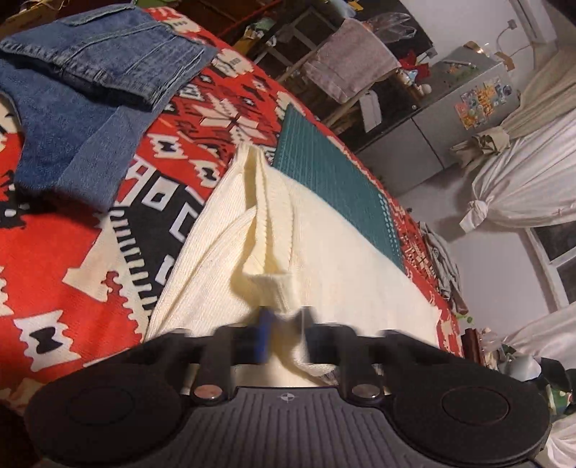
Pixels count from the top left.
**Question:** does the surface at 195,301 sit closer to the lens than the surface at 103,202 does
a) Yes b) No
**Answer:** b)

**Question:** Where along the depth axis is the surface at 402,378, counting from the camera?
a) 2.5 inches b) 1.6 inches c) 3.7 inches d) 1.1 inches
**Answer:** a)

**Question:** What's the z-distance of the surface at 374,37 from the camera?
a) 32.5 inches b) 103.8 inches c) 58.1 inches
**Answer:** a)

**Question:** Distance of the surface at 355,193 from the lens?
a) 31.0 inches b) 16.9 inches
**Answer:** b)

